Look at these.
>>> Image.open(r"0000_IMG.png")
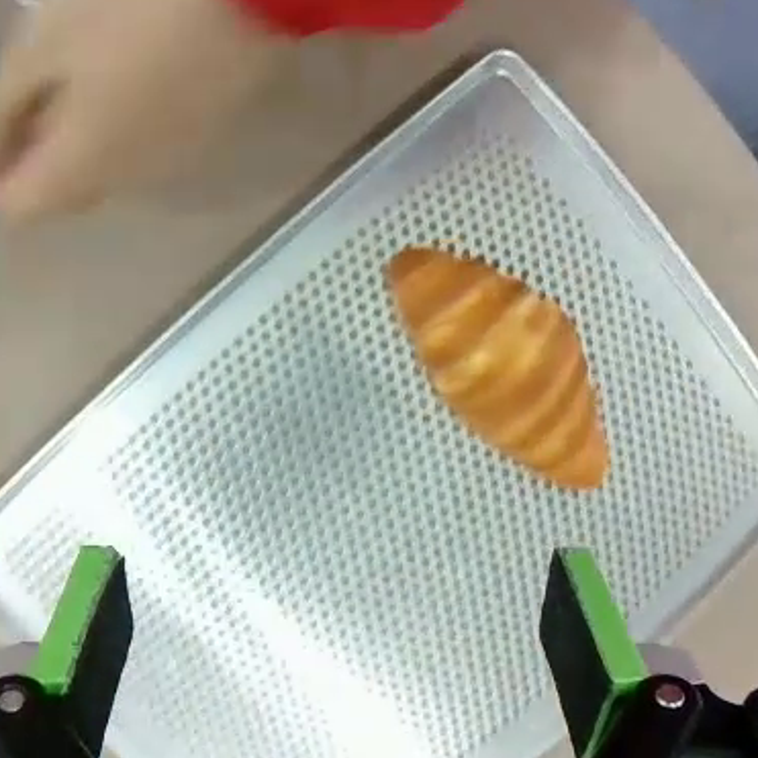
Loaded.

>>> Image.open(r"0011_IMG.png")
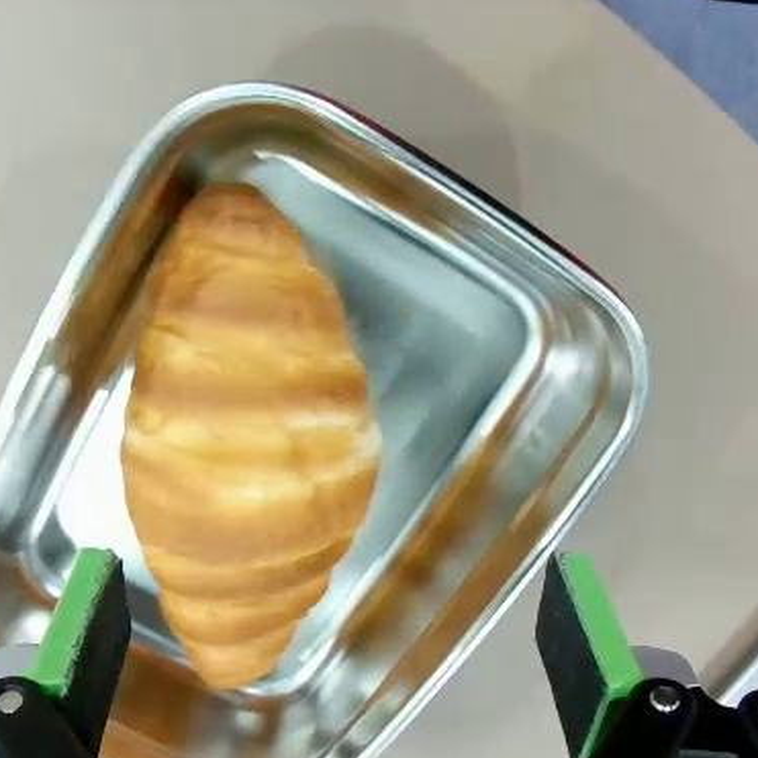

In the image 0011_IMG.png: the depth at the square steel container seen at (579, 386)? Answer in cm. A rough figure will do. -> 18 cm from the camera.
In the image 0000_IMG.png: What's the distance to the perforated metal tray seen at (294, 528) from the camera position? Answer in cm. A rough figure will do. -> I'd estimate 37 cm.
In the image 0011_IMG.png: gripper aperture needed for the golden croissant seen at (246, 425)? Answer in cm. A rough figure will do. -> 7 cm wide.
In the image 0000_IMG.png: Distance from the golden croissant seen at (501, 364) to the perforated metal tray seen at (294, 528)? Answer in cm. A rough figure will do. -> 13 cm or so.
